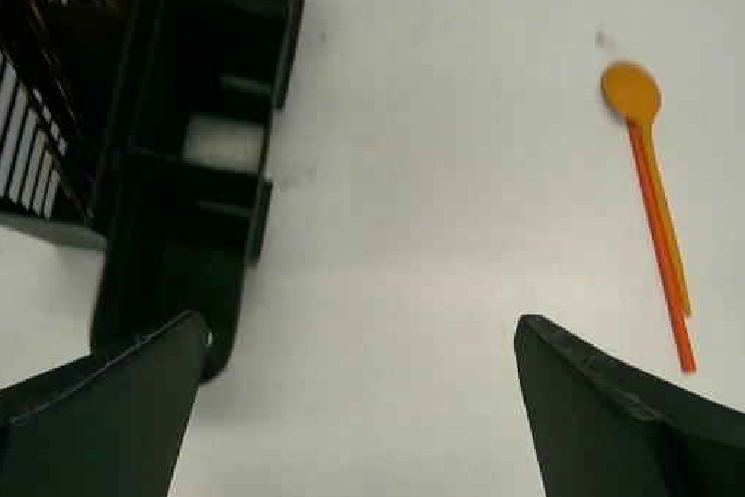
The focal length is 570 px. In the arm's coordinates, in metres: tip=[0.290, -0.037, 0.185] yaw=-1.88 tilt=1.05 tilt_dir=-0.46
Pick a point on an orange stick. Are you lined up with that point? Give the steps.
Orange stick: at (674, 308)
Where the gripper would land if it went straight down: (291, 334)
Gap right in the image: about 0.247 m
Gap up in the image: about 0.019 m
Image right, in the arm's axes = (cos(yaw), sin(yaw)) = (cos(-1.88), sin(-1.88)) = (-0.304, -0.953)
Image up, in the arm's axes = (-sin(yaw), cos(yaw)) = (0.953, -0.304)
Move = gap right * image right + gap up * image up = 0.247 * (-0.304, -0.953) + 0.019 * (0.953, -0.304) = (-0.057, -0.241) m
New position = tip + move = (0.290, -0.037) + (-0.057, -0.241) = (0.233, -0.278) m
Distance to move = sqrt((-0.057)^2 + (-0.241)^2) = 0.248 m
Lined up (within 0.02 m)? 0.248 >= 0.02, so no
